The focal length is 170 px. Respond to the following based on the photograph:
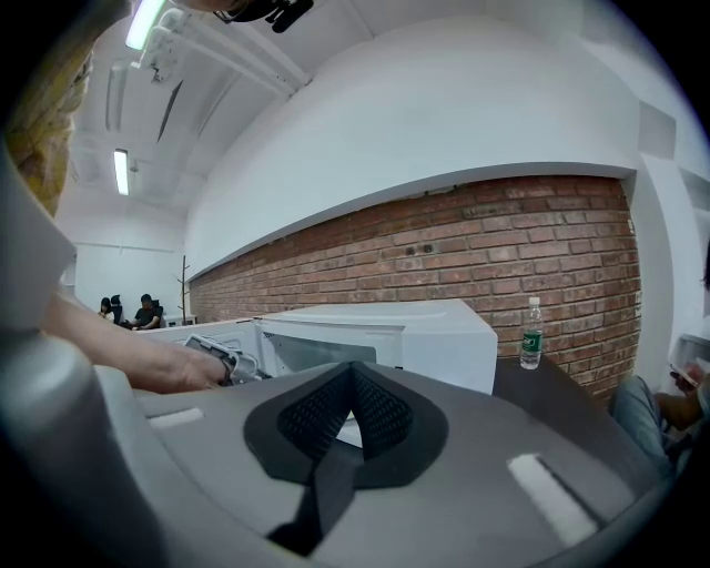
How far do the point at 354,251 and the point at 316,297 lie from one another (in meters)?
0.33

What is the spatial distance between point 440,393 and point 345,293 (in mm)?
746

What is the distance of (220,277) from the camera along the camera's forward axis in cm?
165.4

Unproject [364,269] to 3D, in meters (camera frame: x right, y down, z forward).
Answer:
(0.039, -0.057, 0.756)

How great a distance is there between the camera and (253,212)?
102.6 cm

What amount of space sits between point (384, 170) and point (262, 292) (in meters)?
1.13

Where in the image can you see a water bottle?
(533, 332)

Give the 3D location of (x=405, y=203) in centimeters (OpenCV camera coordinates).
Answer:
(21.0, -33.1, 65.7)

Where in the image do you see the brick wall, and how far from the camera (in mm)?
[499, 243], 490 mm

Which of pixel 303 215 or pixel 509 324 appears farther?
pixel 303 215

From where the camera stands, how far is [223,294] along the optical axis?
5.230 ft

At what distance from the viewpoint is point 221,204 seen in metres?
1.40

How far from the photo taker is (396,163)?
54.8 centimetres

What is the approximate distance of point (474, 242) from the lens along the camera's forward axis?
0.54 metres

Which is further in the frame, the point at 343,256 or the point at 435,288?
the point at 343,256

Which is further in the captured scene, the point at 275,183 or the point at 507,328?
the point at 275,183

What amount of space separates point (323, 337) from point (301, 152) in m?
1.03

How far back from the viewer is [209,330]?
0.26 m

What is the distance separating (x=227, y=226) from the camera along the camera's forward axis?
126.2cm
